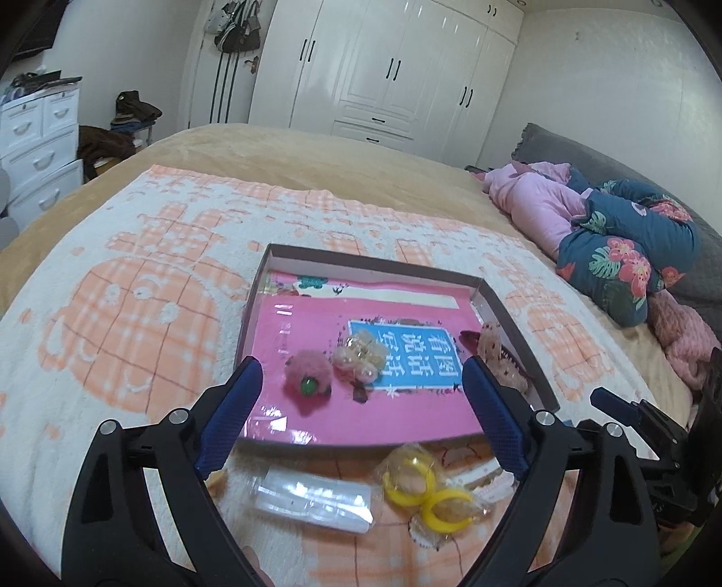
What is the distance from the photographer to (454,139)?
242.9cm

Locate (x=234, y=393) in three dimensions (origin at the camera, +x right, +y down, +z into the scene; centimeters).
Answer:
(-4.3, 3.6, 8.3)

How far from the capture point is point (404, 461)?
0.506 feet

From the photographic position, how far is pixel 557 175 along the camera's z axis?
1246mm

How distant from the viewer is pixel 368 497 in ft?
0.468

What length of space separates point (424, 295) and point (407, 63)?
101.84 inches

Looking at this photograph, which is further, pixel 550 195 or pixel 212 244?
pixel 550 195

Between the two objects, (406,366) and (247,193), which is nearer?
(406,366)

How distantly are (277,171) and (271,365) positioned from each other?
1.855ft

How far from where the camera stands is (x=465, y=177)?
57.69 inches

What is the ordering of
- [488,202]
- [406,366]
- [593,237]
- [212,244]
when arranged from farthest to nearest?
[488,202] > [593,237] > [212,244] > [406,366]

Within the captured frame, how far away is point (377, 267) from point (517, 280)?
320mm

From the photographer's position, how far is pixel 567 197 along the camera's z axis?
0.721 metres

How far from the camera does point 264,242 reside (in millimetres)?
368

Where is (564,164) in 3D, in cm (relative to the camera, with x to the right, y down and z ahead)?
(125.6, -76.2, 125.0)

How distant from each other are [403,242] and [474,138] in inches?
106.19

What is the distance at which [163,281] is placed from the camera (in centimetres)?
25.3

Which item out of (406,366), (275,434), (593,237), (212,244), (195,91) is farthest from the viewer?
(195,91)

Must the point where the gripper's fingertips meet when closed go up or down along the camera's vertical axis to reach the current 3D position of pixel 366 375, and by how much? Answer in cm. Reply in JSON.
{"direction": "down", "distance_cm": 3.8}

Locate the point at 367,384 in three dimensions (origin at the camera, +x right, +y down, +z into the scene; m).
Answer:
(0.006, 0.085, 0.236)

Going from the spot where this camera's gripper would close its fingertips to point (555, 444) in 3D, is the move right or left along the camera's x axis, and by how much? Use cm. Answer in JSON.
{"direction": "right", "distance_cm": 5.4}

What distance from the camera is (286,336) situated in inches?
10.04

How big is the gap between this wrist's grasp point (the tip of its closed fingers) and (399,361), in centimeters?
14.4

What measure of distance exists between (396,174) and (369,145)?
2.054 ft

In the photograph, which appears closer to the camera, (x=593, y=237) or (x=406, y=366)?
(x=406, y=366)

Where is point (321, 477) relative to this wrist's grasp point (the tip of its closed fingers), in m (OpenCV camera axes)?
(-0.026, 0.090, 0.020)

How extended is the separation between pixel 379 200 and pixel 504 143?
7.816 feet
